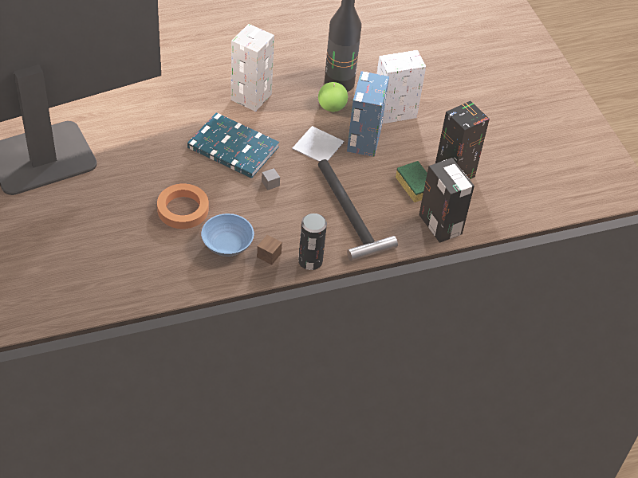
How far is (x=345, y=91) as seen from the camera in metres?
2.78

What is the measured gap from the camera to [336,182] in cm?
262.8

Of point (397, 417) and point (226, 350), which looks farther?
point (397, 417)

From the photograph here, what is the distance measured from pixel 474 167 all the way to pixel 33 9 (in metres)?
1.04

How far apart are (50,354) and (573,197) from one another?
1.29 meters

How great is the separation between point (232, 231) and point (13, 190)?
49.6 centimetres

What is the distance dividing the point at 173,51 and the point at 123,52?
391mm

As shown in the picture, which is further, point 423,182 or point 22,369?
point 423,182

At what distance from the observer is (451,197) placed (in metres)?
2.45

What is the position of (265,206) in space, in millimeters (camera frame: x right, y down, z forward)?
(-121, -72, 2602)

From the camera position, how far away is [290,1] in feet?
10.07

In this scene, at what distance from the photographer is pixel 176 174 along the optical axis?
264.6 centimetres

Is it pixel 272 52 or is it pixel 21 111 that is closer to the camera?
pixel 21 111

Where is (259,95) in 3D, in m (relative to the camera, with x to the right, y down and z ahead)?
(-0.142, -0.342, 2.773)

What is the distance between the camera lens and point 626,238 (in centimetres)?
227.7

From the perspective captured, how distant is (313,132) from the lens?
2.76m

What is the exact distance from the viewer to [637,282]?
2.42m
